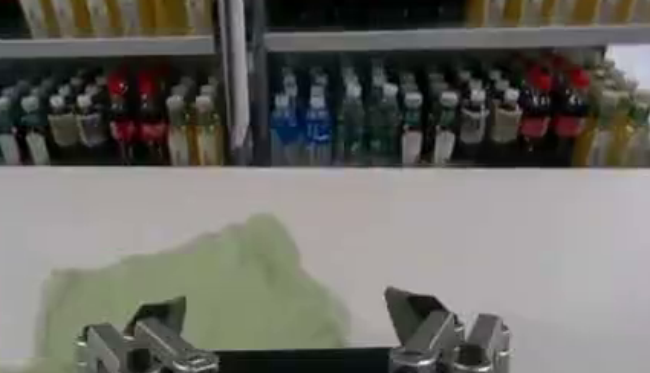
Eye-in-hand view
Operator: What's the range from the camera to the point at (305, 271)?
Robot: 34.7 cm
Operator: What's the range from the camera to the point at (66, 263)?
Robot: 34.4 cm
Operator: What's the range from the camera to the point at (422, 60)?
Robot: 135.6 cm
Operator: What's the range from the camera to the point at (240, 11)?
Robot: 97.8 cm
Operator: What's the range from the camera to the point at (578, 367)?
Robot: 28.6 cm
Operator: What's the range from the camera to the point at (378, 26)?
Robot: 110.5 cm
